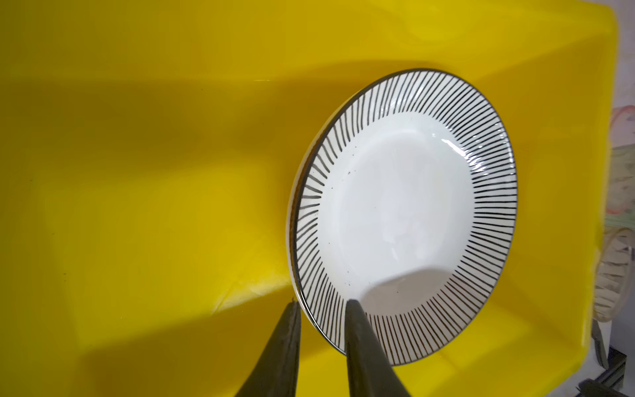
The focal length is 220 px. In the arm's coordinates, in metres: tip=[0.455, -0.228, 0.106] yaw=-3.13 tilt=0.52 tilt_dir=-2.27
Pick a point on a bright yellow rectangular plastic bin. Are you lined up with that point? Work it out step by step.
Bright yellow rectangular plastic bin: pixel (166, 105)
Spot straight below the gripper: (295, 279)
Offset right in the picture ≈ -0.070 m
Offset up in the picture ≈ 0.096 m
Picture right, in the arm's axes = (cos(yaw), sin(yaw)) = (cos(-3.13), sin(-3.13)) = (-1.000, -0.012)
Picture up, in the arm's axes = (-sin(yaw), cos(yaw)) = (0.012, -1.000)
Move = offset right · picture right + offset up · picture up = -0.070 · (-1.000, -0.012) + 0.096 · (0.012, -1.000) = (0.071, -0.095) m
Target = tip + move = (0.455, -0.228) + (0.071, -0.095) = (0.526, -0.323) m
Distance to move = √(0.071² + (-0.095)²) = 0.119 m
Lined up (within 0.02 m)? 0.119 ≥ 0.02, so no
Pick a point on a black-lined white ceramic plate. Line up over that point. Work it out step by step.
Black-lined white ceramic plate: pixel (404, 195)
Spot straight below the gripper: (295, 279)
Offset right in the picture ≈ 0.101 m
Offset up in the picture ≈ 0.040 m
Picture right, in the arm's axes = (cos(yaw), sin(yaw)) = (cos(-3.13), sin(-3.13)) = (-1.000, -0.012)
Picture up, in the arm's axes = (-sin(yaw), cos(yaw)) = (0.012, -1.000)
Move = offset right · picture right + offset up · picture up = 0.101 · (-1.000, -0.012) + 0.040 · (0.012, -1.000) = (-0.101, -0.041) m
Target = tip + move = (0.455, -0.228) + (-0.101, -0.041) = (0.354, -0.269) m
Distance to move = √((-0.101)² + (-0.041)²) = 0.109 m
Lined up before the move (within 0.02 m)? 0.109 ≥ 0.02, so no
